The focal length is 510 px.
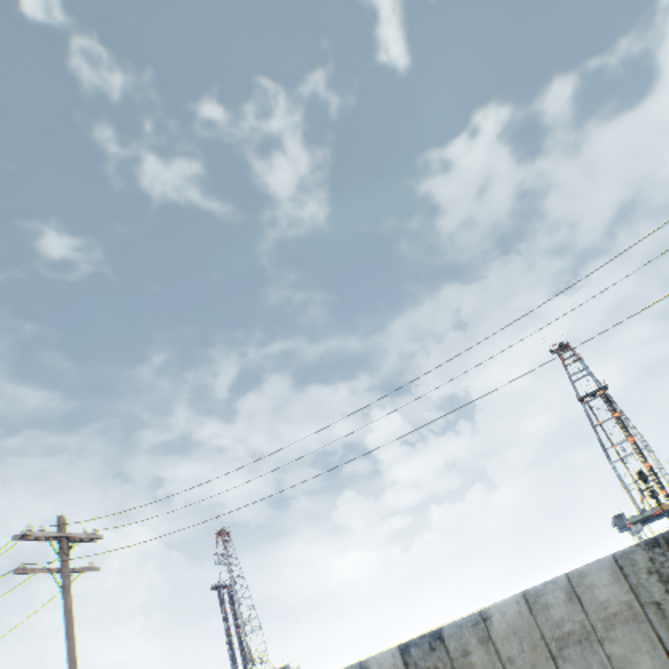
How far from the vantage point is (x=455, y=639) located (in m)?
12.3

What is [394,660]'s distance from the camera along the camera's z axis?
42.1 feet

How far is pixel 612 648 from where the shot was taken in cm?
1062

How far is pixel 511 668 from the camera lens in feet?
37.5

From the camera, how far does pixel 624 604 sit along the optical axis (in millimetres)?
10837

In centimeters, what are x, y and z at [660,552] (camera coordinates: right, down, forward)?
(777, 522, 1090)

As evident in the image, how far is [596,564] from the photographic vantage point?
11.4 metres

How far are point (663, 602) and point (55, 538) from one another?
15292mm

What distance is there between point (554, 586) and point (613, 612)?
1.41m

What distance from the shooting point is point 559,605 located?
1147 cm

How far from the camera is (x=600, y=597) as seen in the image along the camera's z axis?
11122 millimetres

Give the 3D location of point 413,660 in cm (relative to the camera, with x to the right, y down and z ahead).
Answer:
(214, 868, 1260)

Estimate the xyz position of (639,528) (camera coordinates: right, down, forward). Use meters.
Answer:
(40.87, 26.10, 61.84)

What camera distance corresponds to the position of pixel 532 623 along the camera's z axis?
11606 mm
